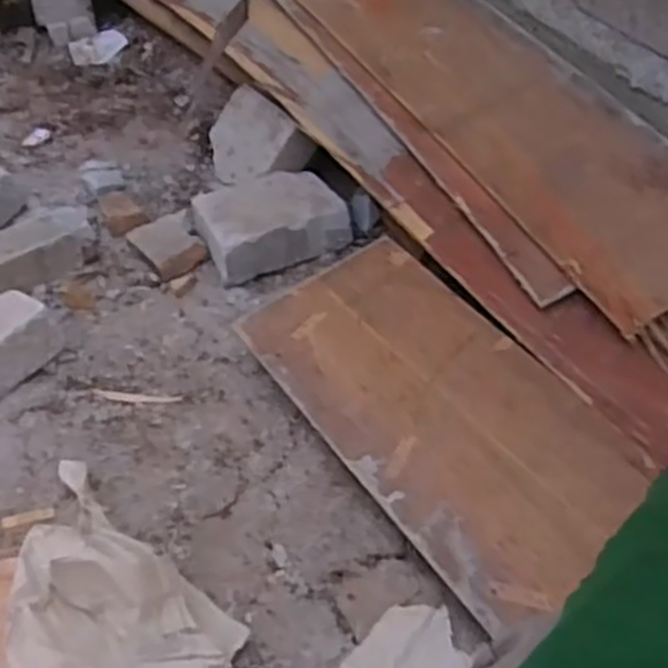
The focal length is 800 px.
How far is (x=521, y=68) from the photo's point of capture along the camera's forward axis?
1216 mm

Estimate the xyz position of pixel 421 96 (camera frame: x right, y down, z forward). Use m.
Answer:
(0.136, -0.371, 1.223)

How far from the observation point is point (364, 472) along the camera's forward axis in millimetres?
892

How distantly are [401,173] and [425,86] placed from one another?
168mm

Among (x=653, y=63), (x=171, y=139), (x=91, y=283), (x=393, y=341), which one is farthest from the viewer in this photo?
(x=171, y=139)

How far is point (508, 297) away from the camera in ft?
3.333

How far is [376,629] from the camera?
2.687 feet

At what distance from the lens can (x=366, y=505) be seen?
0.916 metres

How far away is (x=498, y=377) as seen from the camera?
93.6 centimetres

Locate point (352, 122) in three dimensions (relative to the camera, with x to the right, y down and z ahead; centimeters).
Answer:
(2.9, -34.0, 126.6)

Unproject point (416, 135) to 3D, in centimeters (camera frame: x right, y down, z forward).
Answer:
(12.3, -29.7, 117.5)

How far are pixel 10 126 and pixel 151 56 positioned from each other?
0.399 meters

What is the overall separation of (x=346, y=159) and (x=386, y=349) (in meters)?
0.362

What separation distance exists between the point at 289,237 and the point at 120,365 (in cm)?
30.9

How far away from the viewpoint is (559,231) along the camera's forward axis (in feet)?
3.352

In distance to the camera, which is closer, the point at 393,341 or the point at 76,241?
the point at 393,341

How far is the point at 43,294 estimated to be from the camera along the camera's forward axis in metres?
1.254

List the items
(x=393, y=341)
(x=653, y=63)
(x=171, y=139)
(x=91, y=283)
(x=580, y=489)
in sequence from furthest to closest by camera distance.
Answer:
(x=171, y=139), (x=91, y=283), (x=653, y=63), (x=393, y=341), (x=580, y=489)

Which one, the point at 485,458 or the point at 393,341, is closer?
the point at 485,458

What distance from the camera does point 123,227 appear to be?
4.573 feet

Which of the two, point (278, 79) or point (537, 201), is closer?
point (537, 201)

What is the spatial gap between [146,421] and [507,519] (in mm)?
483

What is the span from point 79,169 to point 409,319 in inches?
32.28
